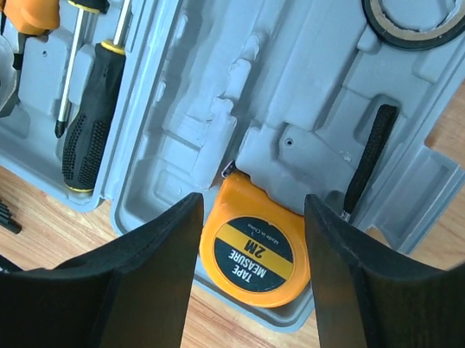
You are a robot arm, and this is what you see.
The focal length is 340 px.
Query: How far apart are the fingertips and the tape measure at <253, 244>? In meters, please.
Result: 0.026
Query: teleop check: sideways distance from claw to the pliers at <9, 41>? In meters, please. Use signs: + is left.
Result: 0.132
Query: Quick check: fingertips to the pliers at <9, 41>, along the approach axis, how far? In meters, please.
Result: 0.081
